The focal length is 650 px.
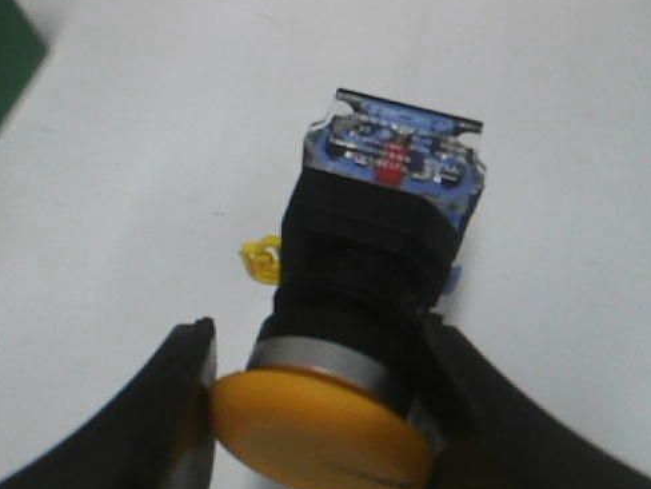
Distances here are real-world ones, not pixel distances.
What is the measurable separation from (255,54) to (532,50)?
0.11m

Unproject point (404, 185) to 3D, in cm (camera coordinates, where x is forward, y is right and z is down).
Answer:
(12.4, 1.5, -1.1)

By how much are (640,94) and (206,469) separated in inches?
7.59

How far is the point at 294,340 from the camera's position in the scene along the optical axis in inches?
4.10

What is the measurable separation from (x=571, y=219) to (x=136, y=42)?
190 millimetres

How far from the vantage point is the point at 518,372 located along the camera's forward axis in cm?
18.6

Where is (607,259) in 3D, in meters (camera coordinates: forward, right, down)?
(0.198, 0.084, 0.004)

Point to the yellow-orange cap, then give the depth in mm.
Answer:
[322, 436], 96 mm

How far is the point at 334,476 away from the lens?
4.19 inches

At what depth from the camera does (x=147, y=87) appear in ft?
0.86

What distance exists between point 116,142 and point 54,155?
0.03m

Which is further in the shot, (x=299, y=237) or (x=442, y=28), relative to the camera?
(x=442, y=28)

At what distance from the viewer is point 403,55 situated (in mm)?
251

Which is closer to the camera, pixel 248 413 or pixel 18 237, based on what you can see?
pixel 248 413

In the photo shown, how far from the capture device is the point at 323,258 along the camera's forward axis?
11.8 centimetres

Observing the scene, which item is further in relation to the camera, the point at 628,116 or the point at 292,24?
the point at 292,24

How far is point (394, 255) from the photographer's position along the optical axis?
0.12 metres

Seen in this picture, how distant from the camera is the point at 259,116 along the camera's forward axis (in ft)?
0.81
